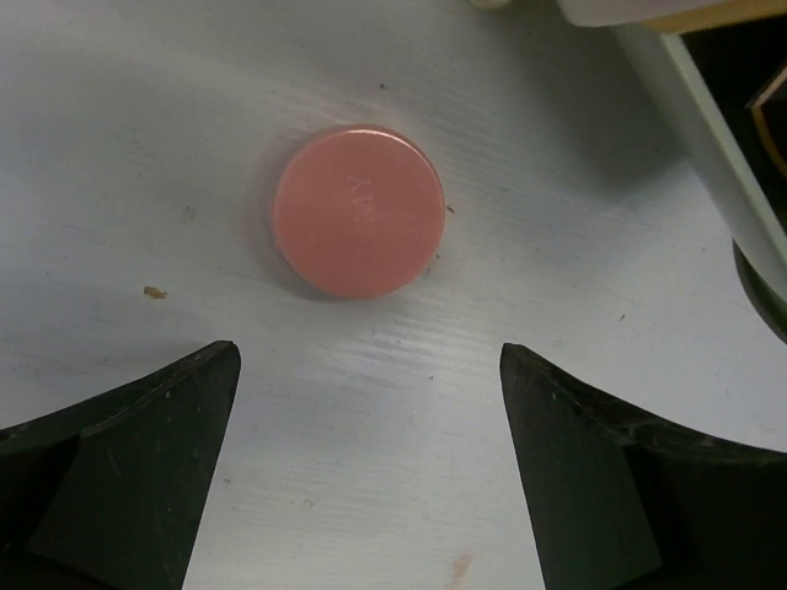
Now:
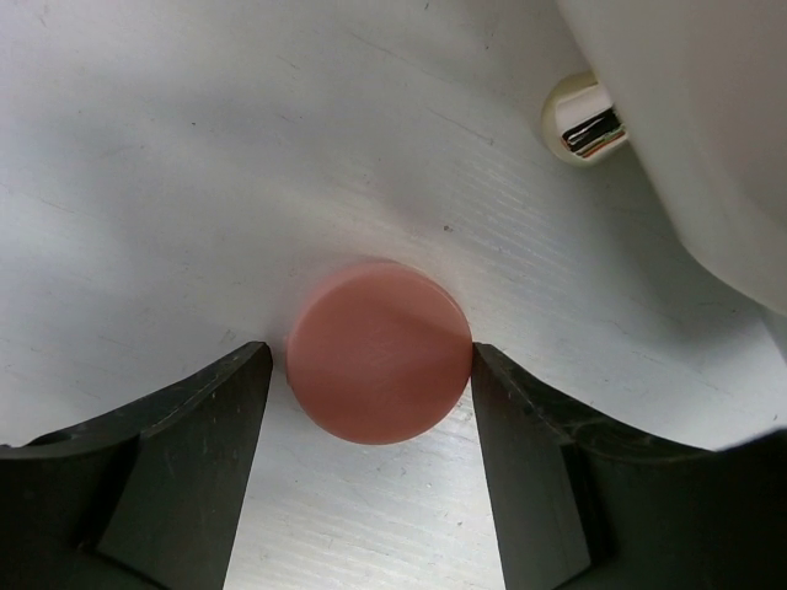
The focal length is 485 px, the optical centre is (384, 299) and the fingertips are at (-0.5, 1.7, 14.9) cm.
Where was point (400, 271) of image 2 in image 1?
[355, 127]
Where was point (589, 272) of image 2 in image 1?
[520, 120]
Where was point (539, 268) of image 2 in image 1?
[472, 119]
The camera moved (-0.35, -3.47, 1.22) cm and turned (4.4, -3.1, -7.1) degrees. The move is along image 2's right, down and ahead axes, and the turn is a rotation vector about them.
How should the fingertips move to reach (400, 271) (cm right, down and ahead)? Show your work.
In image 1: (355, 127)
Lens distortion: small
Without the rotation = (355, 127) rotated by (-4.4, 3.1, 7.1) degrees = (400, 167)
Parallax in y = 167 - 271 = -104 px
Pixels from centre = 167 - 299 = -132 px
Depth = (focal length * move down - pixels from centre * move ahead) / parallax = (485 * (-3.47) - (-132) * 1.22) / (-104) = (-1682.95 - (-161.04)) / (-104) = -1521.91 / (-104) = 14.6 cm
Right of the camera = (x - centre x) * depth / focal length = (400 - 384) * 14.6 / 485 = 0.5 cm
Down from the camera = (y - centre y) * depth / focal length = (271 - 299) * 14.6 / 485 = -0.8 cm
Offset = (right, down, depth) - fingertips = (0.5, -0.8, 14.6) - (-0.5, 1.7, 14.9) = (1.0, -2.5, -0.3) cm
If I closed now, would that point be between the fingertips? no
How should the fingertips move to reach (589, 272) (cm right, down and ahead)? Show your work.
In image 1: (520, 120)
Lens distortion: small
Without the rotation = (520, 120) rotated by (-4.4, 3.1, 7.1) degrees = (564, 178)
Parallax in y = 178 - 272 = -94 px
Pixels from centre = 178 - 299 = -121 px
Depth = (focal length * move down - pixels from centre * move ahead) / parallax = (485 * (-3.47) - (-121) * 1.22) / (-94) = (-1682.95 - (-147.62)) / (-94) = -1535.33 / (-94) = 16.3 cm
Right of the camera = (x - centre x) * depth / focal length = (589 - 384) * 16.3 / 485 = 6.9 cm
Down from the camera = (y - centre y) * depth / focal length = (272 - 299) * 16.3 / 485 = -0.9 cm
Offset = (right, down, depth) - fingertips = (6.9, -0.9, 16.3) - (-0.5, 1.7, 14.9) = (7.4, -2.6, 1.4) cm
If I closed now, would that point be between the fingertips? no
